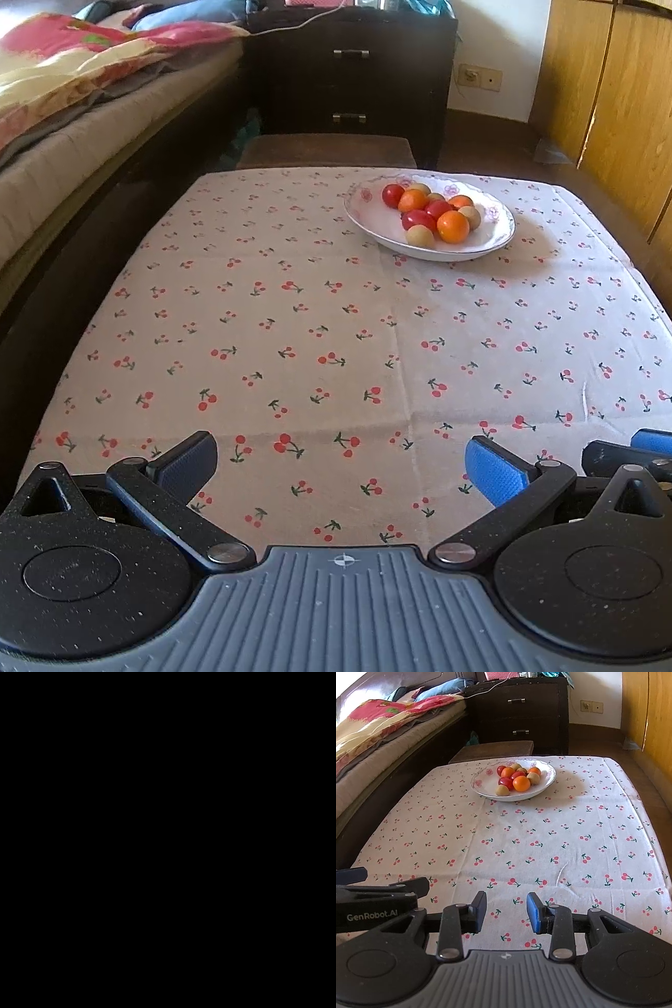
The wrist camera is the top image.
<question>distance from the table located at (344, 336) to point (381, 538) (centimeters)?</question>
<answer>roughly 15.6cm</answer>
<question>Camera distance of the table located at (344, 336) (centimeters)?</question>
<answer>Roughly 30.2cm.</answer>
<question>I'm wondering how far point (532, 52) is from point (574, 314). Measure in centimeters.</question>
<answer>That's roughly 138.5cm.</answer>
<question>which one closer to camera, point (384, 375) or point (532, 52)?</question>
<answer>Pretty sure it's point (384, 375).</answer>
<question>Let me know the depth of point (114, 220). Measure in centimeters.</question>
<answer>Approximately 37.6cm.</answer>
<question>Identify the one closer to the camera: point (381, 538) or point (35, 173).</question>
<answer>point (381, 538)</answer>
<question>Guess how far point (425, 152) is from the lens. Measure in centimeters.</question>
<answer>Approximately 106.3cm.</answer>
